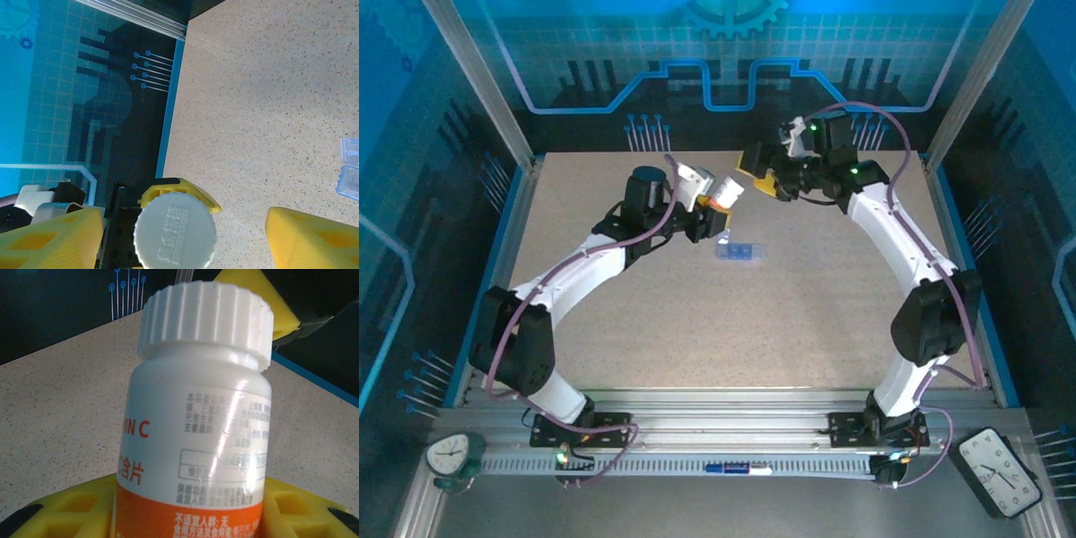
<question>closer to camera: the surface at (278, 409) or the bottle at pixel (196, 431)? Return JSON.</question>
<answer>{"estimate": "bottle at pixel (196, 431)"}</answer>
<question>Let me know the depth of the surface at (236, 280). Answer in m. Return JSON.</question>
<answer>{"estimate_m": 0.119}</answer>
<question>What is the true 3D distance from the surface at (83, 321) to the surface at (236, 280), in m? Return JSON.</question>
<answer>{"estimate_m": 0.474}</answer>
